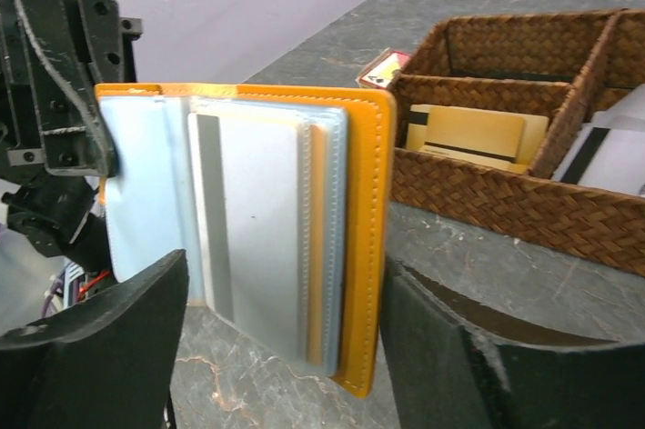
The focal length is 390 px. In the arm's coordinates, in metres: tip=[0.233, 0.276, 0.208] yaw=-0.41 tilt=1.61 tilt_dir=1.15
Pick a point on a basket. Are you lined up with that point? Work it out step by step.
Basket: pixel (613, 220)
Where the gripper would land, going straight down: (279, 256)
Gap right in the image ≈ 0.166 m
Gap up in the image ≈ 0.072 m
Image right, in the arm's axes = (cos(yaw), sin(yaw)) = (cos(-0.41), sin(-0.41)) = (0.917, -0.399)
Image up, in the arm's axes = (-sin(yaw), cos(yaw)) = (0.399, 0.917)
Move = gap right × image right + gap up × image up = 0.166 × (0.917, -0.399) + 0.072 × (0.399, 0.917) = (0.181, 0.000) m
Target = tip + move = (0.233, 0.276) + (0.181, 0.000) = (0.414, 0.276) m
Distance to move = √(0.181² + 0.000²) = 0.181 m
Lined up (within 0.02 m)? 0.181 ≥ 0.02, so no
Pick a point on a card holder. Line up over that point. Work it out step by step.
Card holder: pixel (318, 111)
Where the gripper would land, going straight down: (279, 256)
Gap right in the image ≈ 0.034 m
Gap up in the image ≈ 0.007 m
Image right, in the arm's axes = (cos(yaw), sin(yaw)) = (cos(-0.41), sin(-0.41)) = (0.917, -0.399)
Image up, in the arm's axes = (-sin(yaw), cos(yaw)) = (0.399, 0.917)
Move = gap right × image right + gap up × image up = 0.034 × (0.917, -0.399) + 0.007 × (0.399, 0.917) = (0.034, -0.007) m
Target = tip + move = (0.233, 0.276) + (0.034, -0.007) = (0.267, 0.269) m
Distance to move = √(0.034² + (-0.007)²) = 0.035 m
Lined up before the move (within 0.02 m)? 0.035 ≥ 0.02, so no
